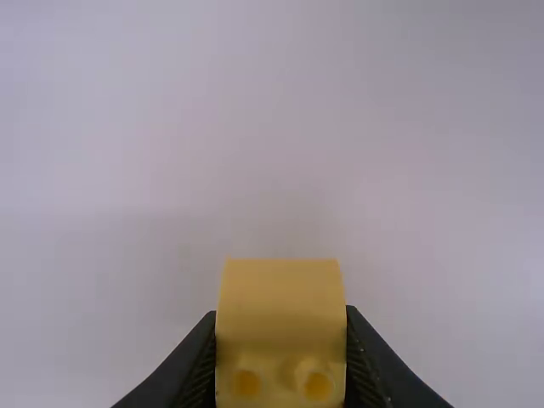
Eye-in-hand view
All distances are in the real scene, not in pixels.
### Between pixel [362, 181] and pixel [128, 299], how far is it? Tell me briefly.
Roughly 117 millimetres.

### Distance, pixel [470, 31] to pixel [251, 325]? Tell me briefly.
Around 155 millimetres, point to point.

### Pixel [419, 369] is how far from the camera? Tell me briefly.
144 millimetres.

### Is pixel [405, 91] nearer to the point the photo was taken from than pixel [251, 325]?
Nope

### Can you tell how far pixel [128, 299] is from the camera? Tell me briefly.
Roughly 149 millimetres from the viewpoint.

